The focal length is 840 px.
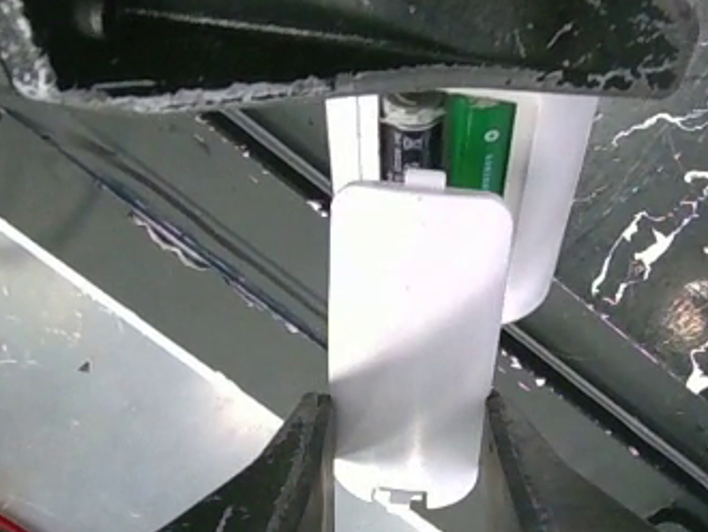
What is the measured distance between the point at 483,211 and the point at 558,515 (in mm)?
50

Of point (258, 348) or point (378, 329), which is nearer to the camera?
point (378, 329)

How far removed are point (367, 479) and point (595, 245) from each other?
0.211 metres

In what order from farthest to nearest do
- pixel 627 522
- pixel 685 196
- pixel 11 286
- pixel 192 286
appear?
pixel 11 286 → pixel 192 286 → pixel 685 196 → pixel 627 522

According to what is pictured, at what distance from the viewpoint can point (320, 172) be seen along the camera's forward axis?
0.362m

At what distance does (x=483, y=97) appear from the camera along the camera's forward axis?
0.409ft

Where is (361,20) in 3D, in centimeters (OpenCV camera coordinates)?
(0.1, -3.1, 10.7)

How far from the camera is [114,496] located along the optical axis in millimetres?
526

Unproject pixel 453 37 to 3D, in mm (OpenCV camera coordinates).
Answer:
(13, -29, 106)

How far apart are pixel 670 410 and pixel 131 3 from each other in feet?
1.059

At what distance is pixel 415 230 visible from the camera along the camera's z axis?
12.5cm

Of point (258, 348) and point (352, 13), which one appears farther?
point (258, 348)

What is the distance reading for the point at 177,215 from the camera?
1.281ft

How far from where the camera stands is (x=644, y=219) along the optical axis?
31.9 centimetres

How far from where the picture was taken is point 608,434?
37.7cm

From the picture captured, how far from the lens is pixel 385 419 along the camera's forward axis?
142mm

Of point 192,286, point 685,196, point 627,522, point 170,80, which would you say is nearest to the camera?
point 627,522

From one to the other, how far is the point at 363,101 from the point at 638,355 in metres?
0.260

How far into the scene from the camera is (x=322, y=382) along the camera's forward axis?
41.4cm

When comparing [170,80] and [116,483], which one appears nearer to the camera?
[170,80]

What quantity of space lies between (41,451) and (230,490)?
0.469 metres

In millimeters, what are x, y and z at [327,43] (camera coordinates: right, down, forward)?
(-3, -28, 109)
